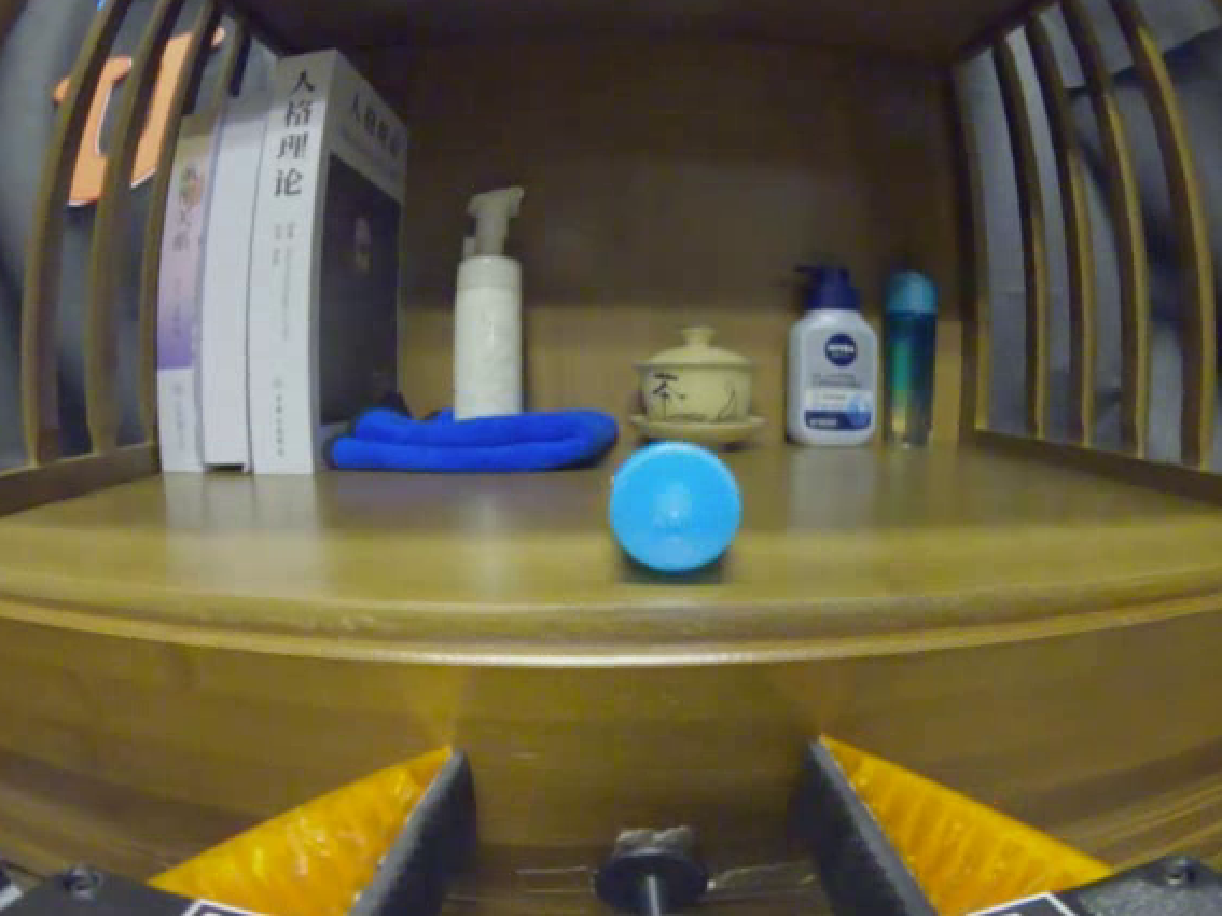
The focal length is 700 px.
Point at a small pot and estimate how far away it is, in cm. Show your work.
Position in the image: (695, 376)
Endpoints: (639, 375), (753, 375)
Apparent size = 753 - 639 = 114 px
True size ≈ 6.8 cm
Distance from the camera = focal length × true size / apparent size = 700 × 6.8 / 114 = 41.8 cm
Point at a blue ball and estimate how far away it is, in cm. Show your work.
Position in the image: (675, 490)
Endpoints: (608, 507), (740, 507)
Apparent size = 740 - 608 = 132 px
True size ≈ 3.1 cm
Distance from the camera = focal length × true size / apparent size = 700 × 3.1 / 132 = 16.4 cm
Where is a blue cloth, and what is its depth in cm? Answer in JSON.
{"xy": [533, 440], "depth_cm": 33.8}
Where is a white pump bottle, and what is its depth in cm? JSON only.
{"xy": [485, 289], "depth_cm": 41.0}
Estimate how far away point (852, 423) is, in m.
0.449
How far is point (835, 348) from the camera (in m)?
0.436
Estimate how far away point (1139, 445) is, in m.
0.287
